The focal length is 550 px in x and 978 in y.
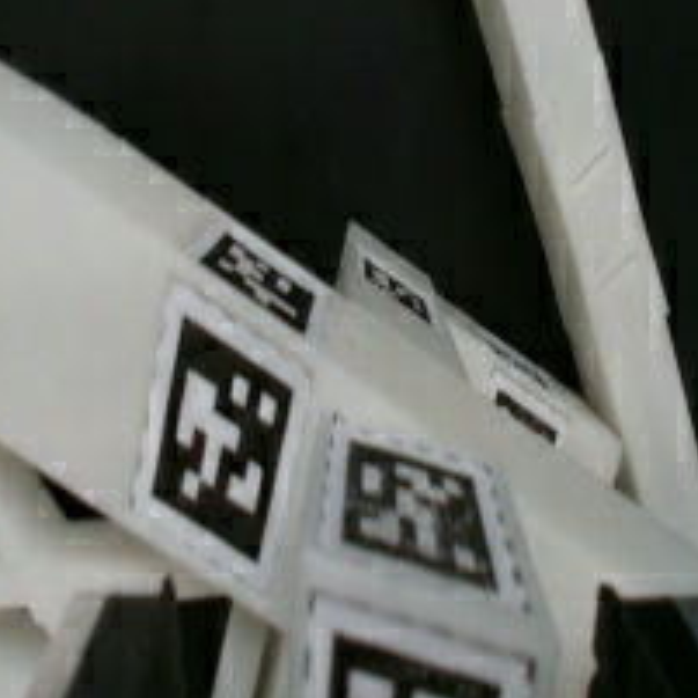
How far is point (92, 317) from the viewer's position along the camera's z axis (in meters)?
0.092

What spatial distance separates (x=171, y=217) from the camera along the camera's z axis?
0.325ft

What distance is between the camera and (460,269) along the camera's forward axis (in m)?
0.191

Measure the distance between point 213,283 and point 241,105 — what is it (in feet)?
0.316

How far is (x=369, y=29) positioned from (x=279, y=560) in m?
0.114

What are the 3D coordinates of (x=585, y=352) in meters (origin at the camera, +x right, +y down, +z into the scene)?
(0.077, 0.001, 0.178)

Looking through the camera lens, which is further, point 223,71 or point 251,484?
point 223,71

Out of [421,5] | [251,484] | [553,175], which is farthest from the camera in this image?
[421,5]

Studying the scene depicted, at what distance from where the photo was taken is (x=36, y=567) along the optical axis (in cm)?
10.4

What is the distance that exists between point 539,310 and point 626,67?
0.053 metres

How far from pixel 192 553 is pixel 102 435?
1.9 cm

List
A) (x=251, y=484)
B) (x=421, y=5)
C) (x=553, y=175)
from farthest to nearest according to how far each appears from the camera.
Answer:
(x=421, y=5)
(x=553, y=175)
(x=251, y=484)

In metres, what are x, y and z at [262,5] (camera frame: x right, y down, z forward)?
(-0.027, -0.061, 0.174)

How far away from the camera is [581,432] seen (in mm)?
168

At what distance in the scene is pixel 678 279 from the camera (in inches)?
7.70

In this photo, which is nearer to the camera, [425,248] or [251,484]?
[251,484]

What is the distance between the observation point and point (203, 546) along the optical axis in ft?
0.314

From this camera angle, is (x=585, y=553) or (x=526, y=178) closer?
(x=585, y=553)

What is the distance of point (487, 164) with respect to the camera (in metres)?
0.185

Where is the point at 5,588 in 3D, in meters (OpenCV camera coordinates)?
(-0.068, 0.027, 0.108)

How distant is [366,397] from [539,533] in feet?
0.124

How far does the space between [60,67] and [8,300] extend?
0.099 m

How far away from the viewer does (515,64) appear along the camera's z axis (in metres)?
0.153
